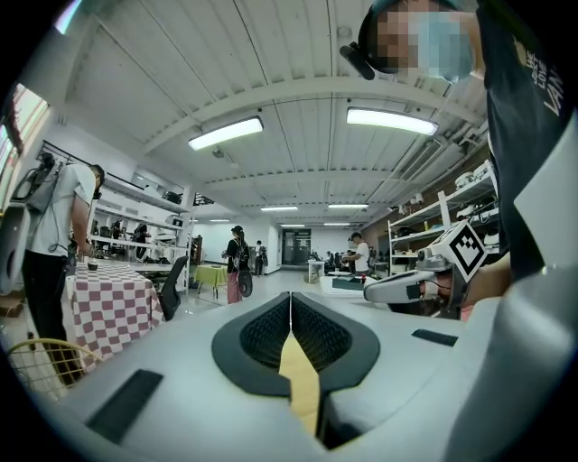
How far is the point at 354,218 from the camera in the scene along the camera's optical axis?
506.2 cm

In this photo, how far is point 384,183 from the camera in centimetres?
307.7

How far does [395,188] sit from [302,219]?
339.6 cm

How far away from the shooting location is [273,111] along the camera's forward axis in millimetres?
1581

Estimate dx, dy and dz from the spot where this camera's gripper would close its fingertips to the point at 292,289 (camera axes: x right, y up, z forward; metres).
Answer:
(0.060, -1.735, 3.665)

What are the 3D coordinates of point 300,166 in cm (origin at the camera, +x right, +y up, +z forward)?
(23.6, 139.5, 292.0)

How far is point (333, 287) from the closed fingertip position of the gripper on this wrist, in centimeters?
121.8

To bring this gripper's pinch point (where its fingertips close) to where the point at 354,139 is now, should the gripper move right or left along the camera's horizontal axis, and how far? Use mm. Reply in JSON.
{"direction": "right", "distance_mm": 1122}

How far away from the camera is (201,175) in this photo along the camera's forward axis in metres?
3.174

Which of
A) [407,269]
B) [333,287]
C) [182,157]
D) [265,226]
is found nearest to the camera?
[333,287]

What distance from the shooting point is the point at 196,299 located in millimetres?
2400

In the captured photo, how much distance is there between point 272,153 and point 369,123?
6.017 feet

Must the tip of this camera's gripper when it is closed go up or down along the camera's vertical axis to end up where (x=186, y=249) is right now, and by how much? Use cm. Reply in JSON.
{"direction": "down", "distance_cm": 44.1}

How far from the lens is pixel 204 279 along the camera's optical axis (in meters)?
2.677

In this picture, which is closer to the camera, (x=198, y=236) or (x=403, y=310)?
(x=403, y=310)

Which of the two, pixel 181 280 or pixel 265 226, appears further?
pixel 265 226

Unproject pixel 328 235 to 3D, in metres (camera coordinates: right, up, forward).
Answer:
(1.495, -0.308, 5.181)

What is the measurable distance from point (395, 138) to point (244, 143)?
8.865 feet

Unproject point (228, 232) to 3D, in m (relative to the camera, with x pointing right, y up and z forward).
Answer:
(-2.548, -0.181, 5.428)

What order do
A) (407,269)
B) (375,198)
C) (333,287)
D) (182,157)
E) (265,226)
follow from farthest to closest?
1. (265,226)
2. (375,198)
3. (407,269)
4. (182,157)
5. (333,287)

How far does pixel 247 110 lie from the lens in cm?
153.5

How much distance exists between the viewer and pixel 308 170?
10.124 feet

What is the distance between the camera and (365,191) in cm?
388.9

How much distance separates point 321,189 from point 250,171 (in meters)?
2.076

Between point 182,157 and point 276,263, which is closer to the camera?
point 182,157

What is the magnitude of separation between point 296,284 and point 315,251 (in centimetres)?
153.0

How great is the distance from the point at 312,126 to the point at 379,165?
1.844m
